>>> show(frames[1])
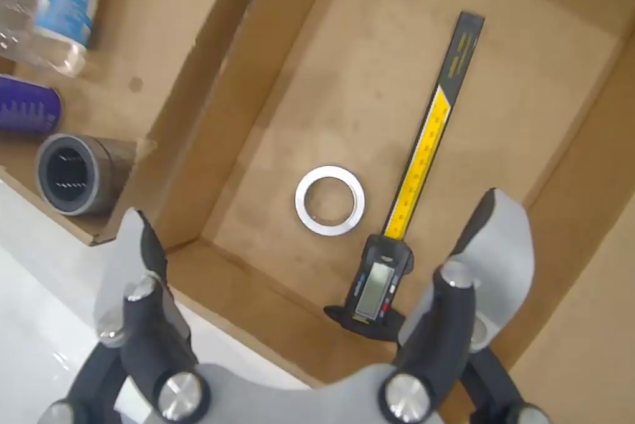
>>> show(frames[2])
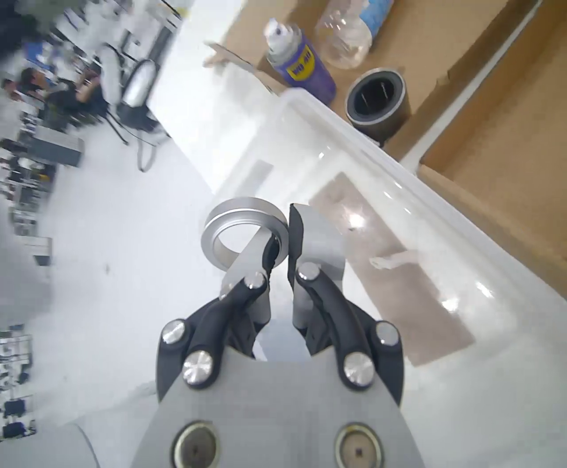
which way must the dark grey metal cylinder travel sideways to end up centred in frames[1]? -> right
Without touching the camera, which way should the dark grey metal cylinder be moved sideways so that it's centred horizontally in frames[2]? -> left
